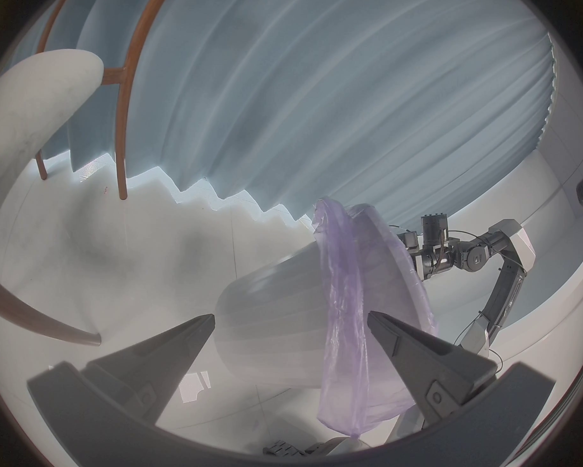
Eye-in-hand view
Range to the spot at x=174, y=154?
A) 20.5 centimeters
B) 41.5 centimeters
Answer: B
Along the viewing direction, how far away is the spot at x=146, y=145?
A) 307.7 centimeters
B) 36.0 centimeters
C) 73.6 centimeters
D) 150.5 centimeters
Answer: B
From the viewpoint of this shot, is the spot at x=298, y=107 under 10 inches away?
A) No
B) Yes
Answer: A
